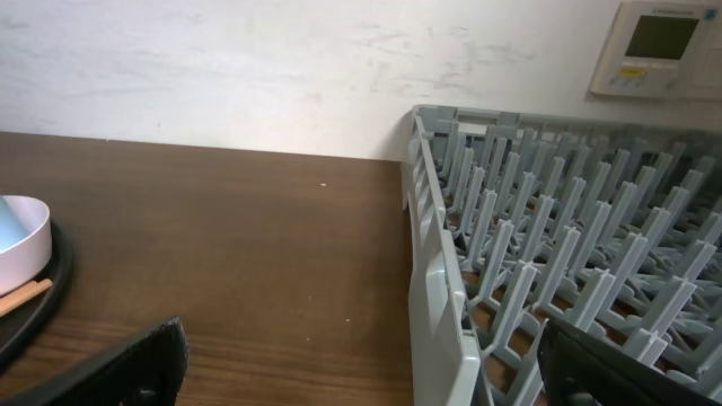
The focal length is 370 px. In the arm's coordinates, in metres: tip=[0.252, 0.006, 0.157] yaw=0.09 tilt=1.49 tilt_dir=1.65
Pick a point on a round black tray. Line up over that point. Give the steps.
Round black tray: at (24, 321)
Spot straight below the gripper: below the image
Error right in the image ≈ -0.256 m
Error up in the image ≈ 0.138 m
Image right, in the arm's axes = (cos(yaw), sin(yaw)) = (cos(0.09), sin(0.09)) = (0.996, 0.090)
Image up, in the arm's axes = (-sin(yaw), cos(yaw)) = (-0.090, 0.996)
Move = error right × image right + error up × image up = -0.256 × (0.996, 0.090) + 0.138 × (-0.090, 0.996) = (-0.267, 0.114) m
Target = tip + move = (0.252, 0.006) + (-0.267, 0.114) = (-0.015, 0.120) m
Length of the move = √((-0.267)² + 0.114²) = 0.290 m
Already lined up (within 0.02 m)? 0.290 ≥ 0.02, so no
